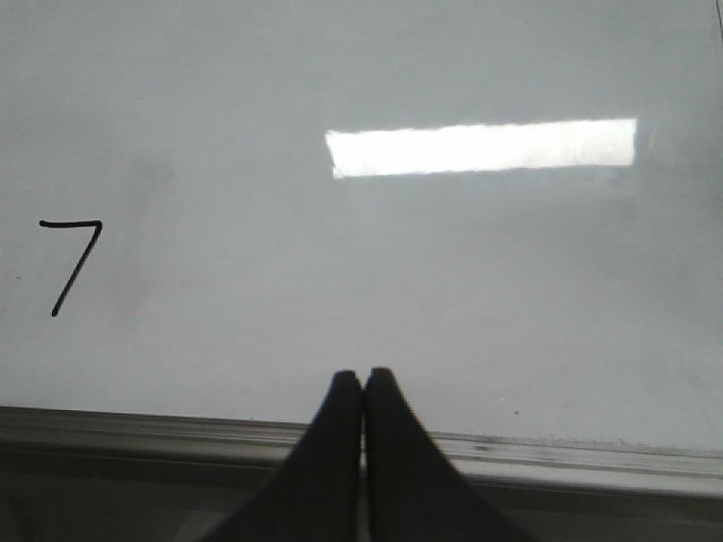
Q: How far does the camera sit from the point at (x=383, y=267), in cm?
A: Around 28.7 centimeters
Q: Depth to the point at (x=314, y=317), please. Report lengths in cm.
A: Around 28.4 centimeters
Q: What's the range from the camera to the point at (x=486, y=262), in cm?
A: Around 28.1 centimeters
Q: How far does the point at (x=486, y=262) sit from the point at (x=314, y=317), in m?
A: Around 0.092 meters
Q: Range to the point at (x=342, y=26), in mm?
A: Around 332 millimeters
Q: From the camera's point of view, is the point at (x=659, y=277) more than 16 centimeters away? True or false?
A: True
